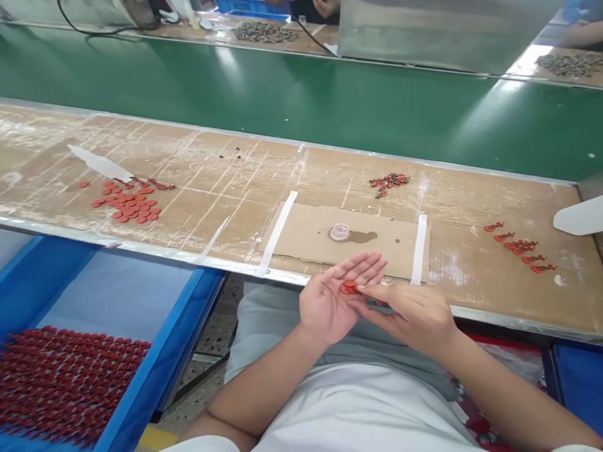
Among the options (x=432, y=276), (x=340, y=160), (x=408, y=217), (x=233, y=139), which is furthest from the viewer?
(x=233, y=139)

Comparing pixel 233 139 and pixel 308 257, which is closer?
pixel 308 257

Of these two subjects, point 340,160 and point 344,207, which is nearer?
point 344,207

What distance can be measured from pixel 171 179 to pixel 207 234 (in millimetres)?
208

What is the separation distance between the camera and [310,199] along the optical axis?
414 millimetres

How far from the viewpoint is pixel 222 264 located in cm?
36.7

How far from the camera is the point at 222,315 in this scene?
1058 millimetres

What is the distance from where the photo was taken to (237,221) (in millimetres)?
405

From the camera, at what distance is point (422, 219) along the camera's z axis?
1.218 feet

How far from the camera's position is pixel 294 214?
395 millimetres

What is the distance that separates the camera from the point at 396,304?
20.1 cm

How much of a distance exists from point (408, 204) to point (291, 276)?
0.30m

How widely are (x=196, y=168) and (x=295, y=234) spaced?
1.058 feet

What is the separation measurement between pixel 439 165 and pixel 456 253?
287 mm

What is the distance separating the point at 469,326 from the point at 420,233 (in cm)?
79.8

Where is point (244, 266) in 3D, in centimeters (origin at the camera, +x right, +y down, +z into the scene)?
(-10.0, 9.7, 35.9)

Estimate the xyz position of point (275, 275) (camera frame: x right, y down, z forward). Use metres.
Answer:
(-0.044, 0.115, 0.346)

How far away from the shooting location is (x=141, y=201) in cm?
45.5

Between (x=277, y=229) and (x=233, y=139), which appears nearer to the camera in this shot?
(x=277, y=229)

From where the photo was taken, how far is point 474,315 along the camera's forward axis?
0.28 m

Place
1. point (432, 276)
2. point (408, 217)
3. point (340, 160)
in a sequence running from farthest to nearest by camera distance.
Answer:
point (340, 160) > point (408, 217) > point (432, 276)

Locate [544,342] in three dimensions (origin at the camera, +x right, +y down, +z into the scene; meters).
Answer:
(0.645, 0.410, 0.438)

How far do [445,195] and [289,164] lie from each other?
14.25 inches
